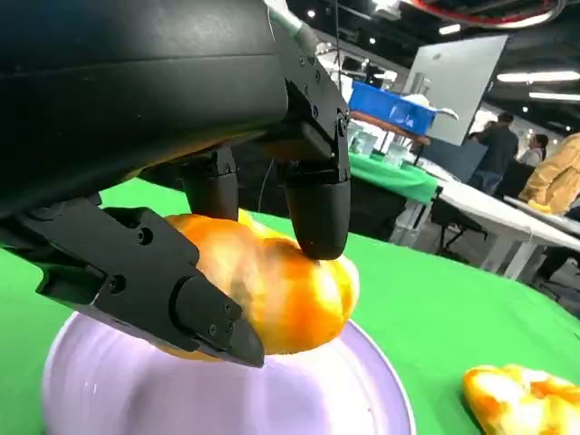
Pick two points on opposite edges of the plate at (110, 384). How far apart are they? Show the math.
True span ≈ 19.4 cm
Edge pixels: (43, 374), (395, 374)
Apparent span = 395 - 43 = 352 px
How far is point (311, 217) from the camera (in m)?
0.14
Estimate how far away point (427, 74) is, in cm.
145.3
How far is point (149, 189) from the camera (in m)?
0.47
